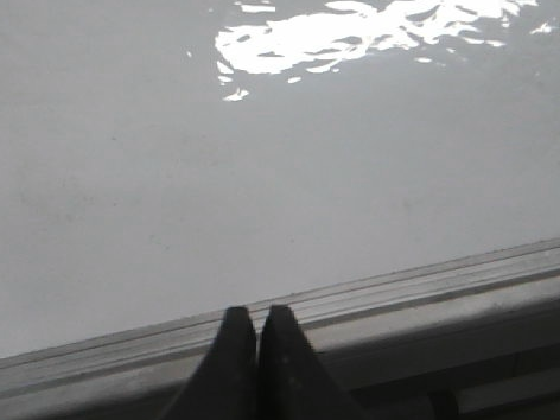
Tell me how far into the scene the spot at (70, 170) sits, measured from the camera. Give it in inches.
7.5
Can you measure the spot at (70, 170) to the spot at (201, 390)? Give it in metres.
0.128
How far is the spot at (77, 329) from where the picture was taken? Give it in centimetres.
18.0
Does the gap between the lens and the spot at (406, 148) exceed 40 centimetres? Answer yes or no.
No.
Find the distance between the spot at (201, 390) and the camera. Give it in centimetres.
8.2
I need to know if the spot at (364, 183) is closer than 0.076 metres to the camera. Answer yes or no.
No.
